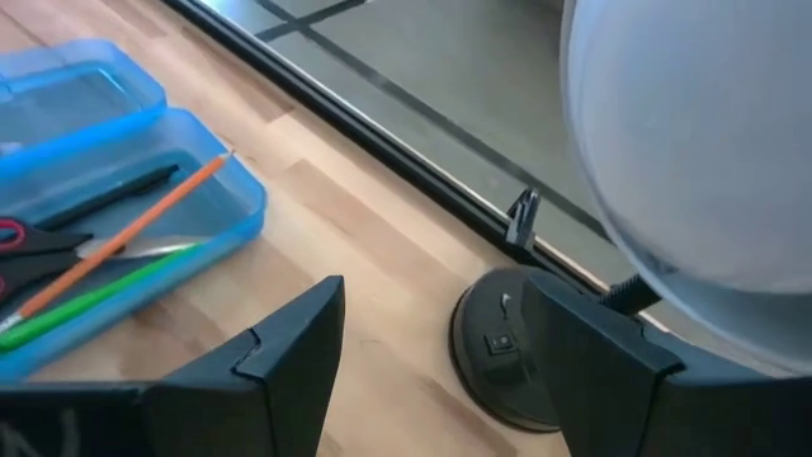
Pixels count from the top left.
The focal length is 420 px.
Should the gripper move down or up in the image if it needs to close in on the green pencil near <46, 321>?
down
To bring the green pencil near <46, 321> to the black desk lamp near <687, 71>, is the motion to the right or to the left in the image?
right
From the green pencil near <46, 321>, which vertical direction in the image leads to the black desk lamp near <687, 71>? Say up or down.
up
With the camera as the reference point, is the green pencil near <46, 321> farther or closer than the black desk lamp near <687, 71>?
farther
